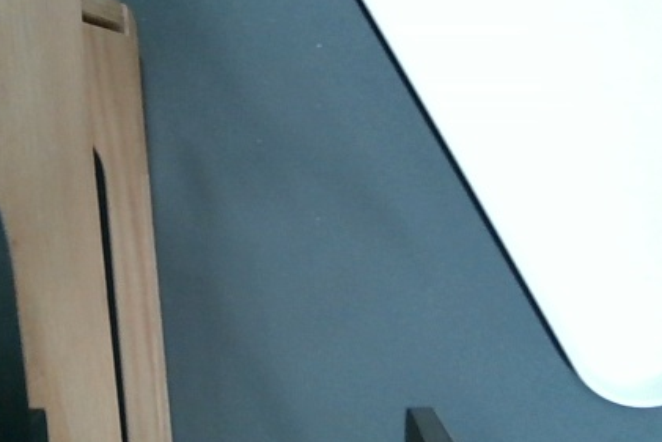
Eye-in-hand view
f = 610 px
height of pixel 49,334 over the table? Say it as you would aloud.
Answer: twenty centimetres
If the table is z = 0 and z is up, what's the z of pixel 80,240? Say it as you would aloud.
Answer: seventeen centimetres
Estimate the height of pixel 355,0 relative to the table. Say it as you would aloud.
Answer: zero centimetres
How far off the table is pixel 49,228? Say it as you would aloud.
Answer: nineteen centimetres
